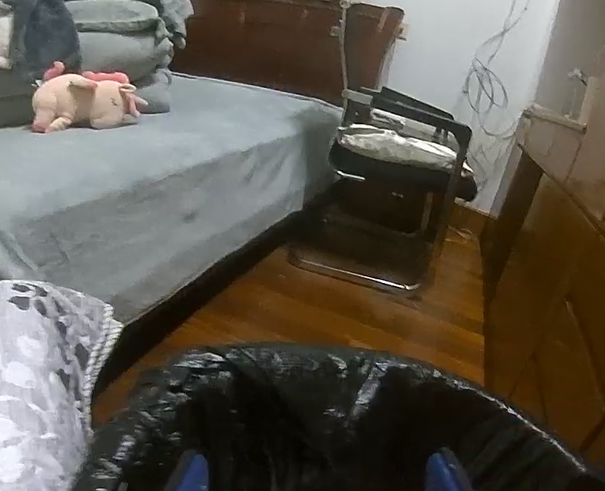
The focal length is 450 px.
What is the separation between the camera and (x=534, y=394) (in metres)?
0.766

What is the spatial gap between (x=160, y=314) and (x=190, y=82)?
138.7 cm

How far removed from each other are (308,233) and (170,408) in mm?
1599

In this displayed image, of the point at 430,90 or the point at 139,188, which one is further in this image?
the point at 430,90

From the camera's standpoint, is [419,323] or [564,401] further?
[419,323]

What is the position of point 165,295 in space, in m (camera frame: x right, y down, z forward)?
(-0.303, 0.104, 0.960)

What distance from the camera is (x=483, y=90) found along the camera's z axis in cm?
206.9

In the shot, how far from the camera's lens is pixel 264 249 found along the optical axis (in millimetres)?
1595

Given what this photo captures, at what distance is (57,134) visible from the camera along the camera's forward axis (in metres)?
0.978

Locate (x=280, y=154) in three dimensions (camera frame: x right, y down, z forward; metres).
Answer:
(-0.071, -0.292, 1.420)

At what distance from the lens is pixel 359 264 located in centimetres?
162.8

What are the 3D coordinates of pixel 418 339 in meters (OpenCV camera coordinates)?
(0.349, 0.278, 1.303)

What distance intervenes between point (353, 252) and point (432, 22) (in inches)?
51.97

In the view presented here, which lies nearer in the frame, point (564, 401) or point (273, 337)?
point (564, 401)

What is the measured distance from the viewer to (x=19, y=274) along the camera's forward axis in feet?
1.833

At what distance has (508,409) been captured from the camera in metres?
0.286

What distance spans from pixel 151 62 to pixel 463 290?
54.70 inches

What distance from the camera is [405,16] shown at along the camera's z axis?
6.825ft

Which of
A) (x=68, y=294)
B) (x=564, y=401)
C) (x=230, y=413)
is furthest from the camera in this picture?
(x=564, y=401)

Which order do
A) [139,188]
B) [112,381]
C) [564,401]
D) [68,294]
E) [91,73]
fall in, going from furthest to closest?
[91,73] > [112,381] > [139,188] > [564,401] > [68,294]

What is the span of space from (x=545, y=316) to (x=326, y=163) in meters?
1.162

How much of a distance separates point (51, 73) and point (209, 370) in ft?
3.814

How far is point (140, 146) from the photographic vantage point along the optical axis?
3.088ft
